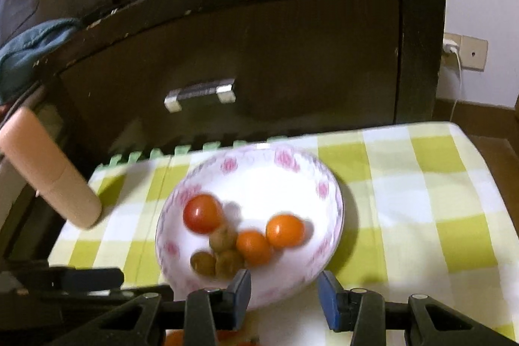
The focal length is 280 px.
Assuming the camera doesn't move, which way should the wall socket be pushed sideways so it sits in the horizontal centre of the image?
left
As seen in the frame, should the orange at x=252, y=245 be carried up or down to reach the flowered plate at x=258, y=182?
up
To reach the flowered plate at x=258, y=182, does the wall socket need to go left or right, judging by the image?
left
